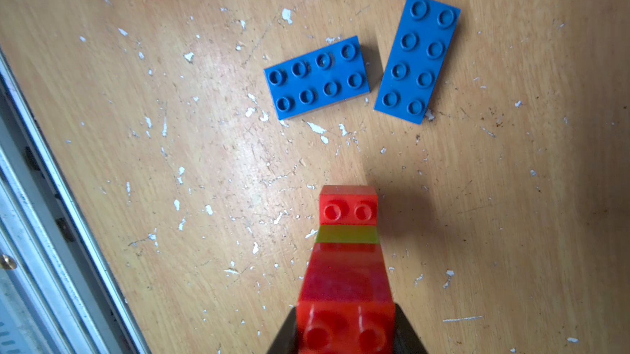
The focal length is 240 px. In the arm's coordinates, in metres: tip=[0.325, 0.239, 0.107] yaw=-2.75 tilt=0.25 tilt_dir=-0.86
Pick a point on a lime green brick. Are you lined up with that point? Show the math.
Lime green brick: pixel (346, 236)
Where the gripper would land: (339, 318)
Error right in the image: about 0.002 m
Error up in the image: about 0.021 m
Image right, in the arm's axes = (cos(yaw), sin(yaw)) = (cos(-2.75), sin(-2.75)) = (-0.924, -0.382)
Image up, in the arm's axes = (-sin(yaw), cos(yaw)) = (0.382, -0.924)
Move = error right * image right + error up * image up = 0.002 * (-0.924, -0.382) + 0.021 * (0.382, -0.924) = (0.006, -0.020) m
Target = tip + move = (0.325, 0.239) + (0.006, -0.020) = (0.331, 0.219) m
Distance to move = sqrt(0.006^2 + (-0.020)^2) = 0.021 m
Lined up (within 0.02 m)? 0.021 >= 0.02, so no
